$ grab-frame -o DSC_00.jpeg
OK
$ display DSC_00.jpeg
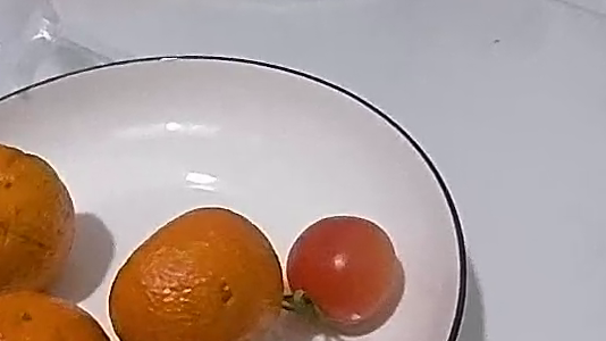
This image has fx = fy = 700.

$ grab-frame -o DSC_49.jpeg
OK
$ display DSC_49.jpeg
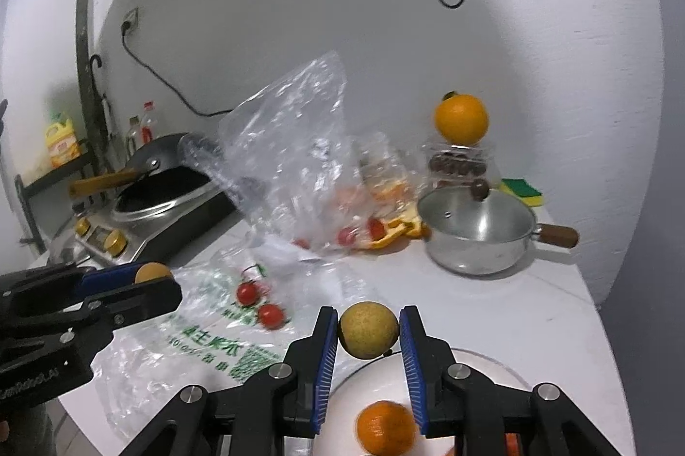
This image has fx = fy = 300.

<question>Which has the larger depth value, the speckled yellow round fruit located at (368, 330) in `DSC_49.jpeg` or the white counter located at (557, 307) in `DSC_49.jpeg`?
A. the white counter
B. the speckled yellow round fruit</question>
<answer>A</answer>
